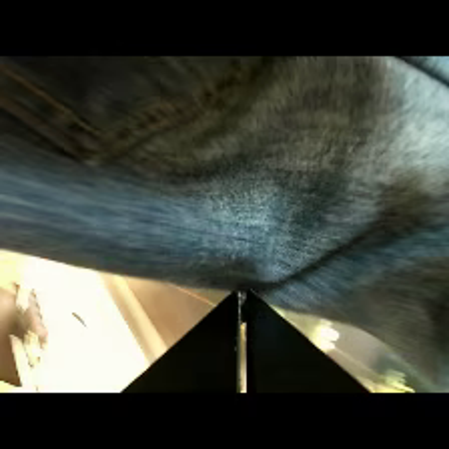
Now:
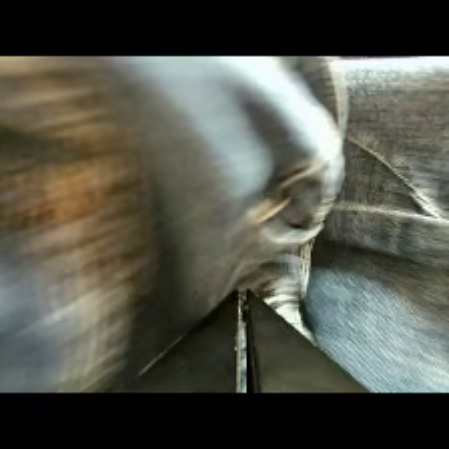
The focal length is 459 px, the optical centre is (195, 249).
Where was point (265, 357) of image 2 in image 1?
on the gripper
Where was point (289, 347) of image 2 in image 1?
on the gripper
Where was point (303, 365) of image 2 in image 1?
on the gripper
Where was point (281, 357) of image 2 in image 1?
on the gripper
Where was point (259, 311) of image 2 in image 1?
on the gripper
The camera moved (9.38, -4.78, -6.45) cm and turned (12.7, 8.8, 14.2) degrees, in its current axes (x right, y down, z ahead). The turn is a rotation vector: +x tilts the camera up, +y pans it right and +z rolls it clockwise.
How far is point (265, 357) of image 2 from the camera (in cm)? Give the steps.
Same point in image 1: it moves with the camera, so can't triangulate
Depth ≈ 11.3 cm
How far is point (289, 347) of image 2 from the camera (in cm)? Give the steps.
Same point in image 1: it moves with the camera, so can't triangulate
Depth ≈ 11.6 cm
